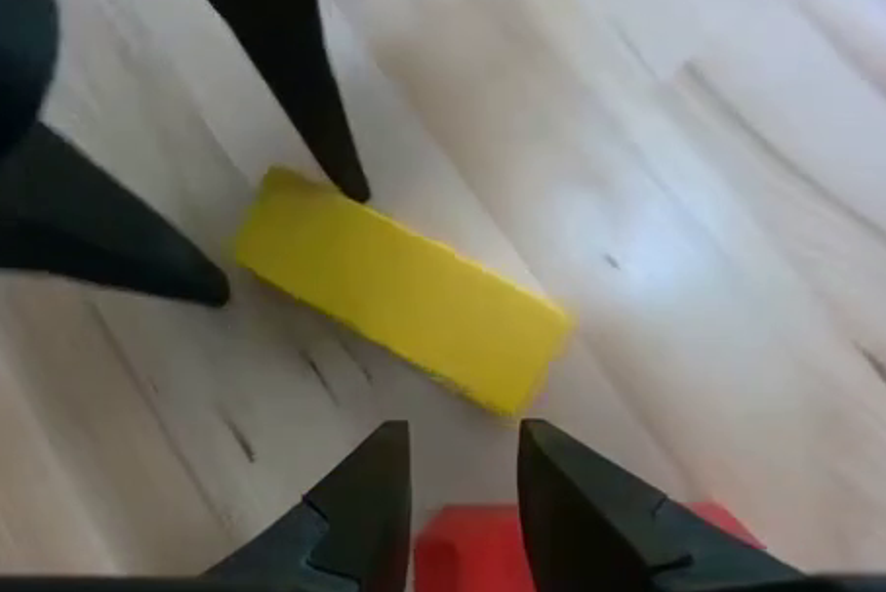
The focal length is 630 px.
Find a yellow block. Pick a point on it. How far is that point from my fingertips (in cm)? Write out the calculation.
Where the fingertips would meet: at (461, 448), depth ~ 10.9 cm
Yellow block: at (481, 331), depth ~ 13.1 cm
Ahead = object depth - fingertip depth = 13.1 - 10.9 = 2.2 cm
Right of the fingertips ~ 0.6 cm
Down from the fingertips ~ -2.0 cm
Distance = sqrt(ahead**2 + right**2 + down**2) = sqrt(2.2**2 + 0.6**2 + (-2.0)**2) = 3.0 cm
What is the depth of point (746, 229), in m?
0.133
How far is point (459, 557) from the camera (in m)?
0.120
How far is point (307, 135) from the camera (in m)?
0.124
